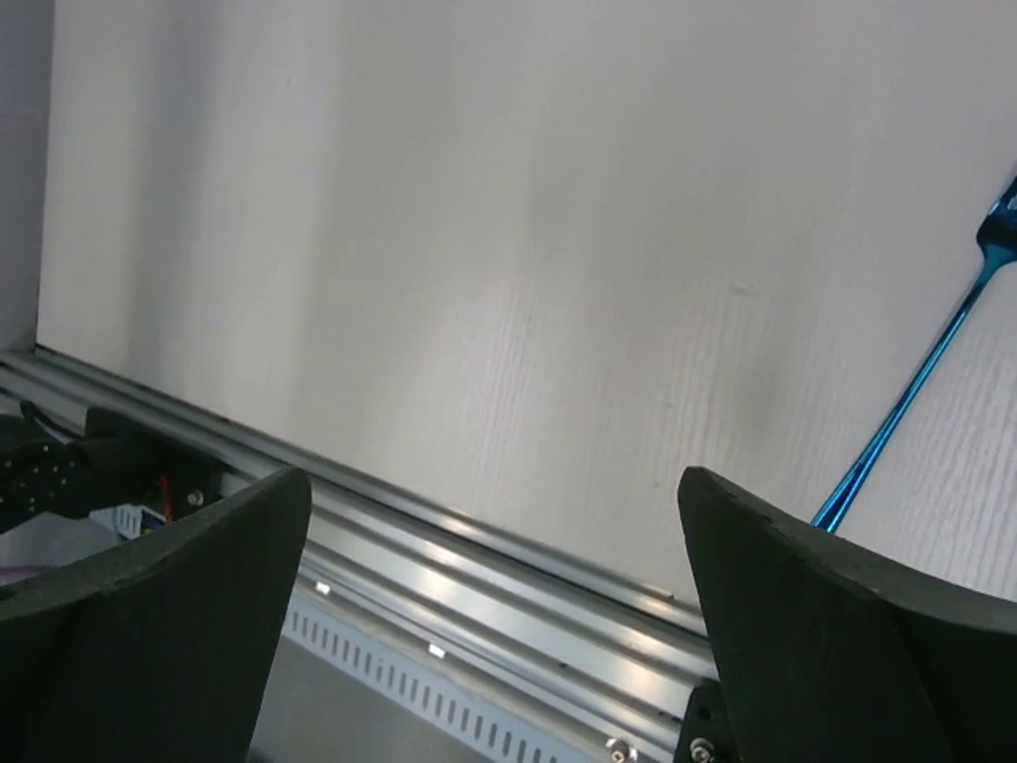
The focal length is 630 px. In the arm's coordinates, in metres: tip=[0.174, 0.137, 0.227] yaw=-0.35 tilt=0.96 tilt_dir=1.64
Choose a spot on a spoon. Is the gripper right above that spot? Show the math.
Spoon: at (997, 234)
Going straight down, the gripper lands at: (693, 415)
Gap right in the image ~ 0.131 m
Gap up in the image ~ 0.086 m
Image right, in the arm's axes = (cos(yaw), sin(yaw)) = (cos(-0.35), sin(-0.35)) = (0.939, -0.343)
Image up, in the arm's axes = (-sin(yaw), cos(yaw)) = (0.343, 0.939)
Move = gap right * image right + gap up * image up = 0.131 * (0.939, -0.343) + 0.086 * (0.343, 0.939) = (0.153, 0.036) m
Goal = tip + move = (0.174, 0.137) + (0.153, 0.036) = (0.327, 0.173) m
Distance to move = sqrt(0.153**2 + 0.036**2) = 0.157 m
Lined up (within 0.02 m)? 0.157 >= 0.02, so no
